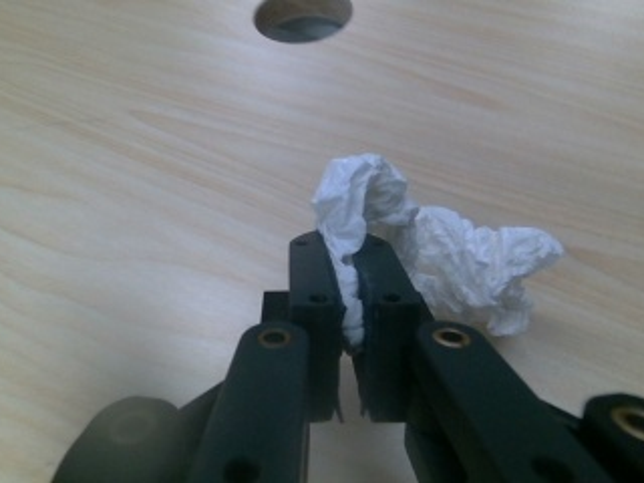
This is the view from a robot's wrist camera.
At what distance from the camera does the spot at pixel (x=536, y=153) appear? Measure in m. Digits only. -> 0.177
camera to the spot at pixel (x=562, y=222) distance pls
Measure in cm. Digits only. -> 16.1
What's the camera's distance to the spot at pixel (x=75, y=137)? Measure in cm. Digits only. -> 19.4
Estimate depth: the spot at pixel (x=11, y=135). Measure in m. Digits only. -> 0.197
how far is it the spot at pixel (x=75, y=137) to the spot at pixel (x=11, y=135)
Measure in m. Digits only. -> 0.033
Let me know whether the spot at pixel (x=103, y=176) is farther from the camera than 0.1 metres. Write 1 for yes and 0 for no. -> 1
